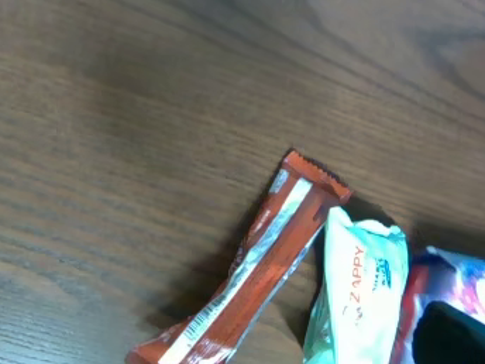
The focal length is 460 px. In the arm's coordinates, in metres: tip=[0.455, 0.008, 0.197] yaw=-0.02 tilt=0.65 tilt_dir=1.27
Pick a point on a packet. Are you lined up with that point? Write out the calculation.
Packet: at (181, 360)
Where the gripper would land if lowered vertically: (125, 269)
Error right in the picture: about 0.030 m
Error up in the picture: about -0.047 m
Picture right, in the arm's axes = (cos(yaw), sin(yaw)) = (cos(-0.02), sin(-0.02)) = (1.000, -0.020)
Picture up, in the arm's axes = (-sin(yaw), cos(yaw)) = (0.020, 1.000)
Move = error right * picture right + error up * picture up = 0.030 * (1.000, -0.020) + (-0.047) * (0.020, 1.000) = (0.029, -0.048) m
New position = tip + move = (0.455, 0.008) + (0.029, -0.048) = (0.484, -0.040) m
Length of the move = sqrt(0.029^2 + (-0.048)^2) = 0.056 m
Lined up (within 0.02 m)? 0.056 >= 0.02, so no
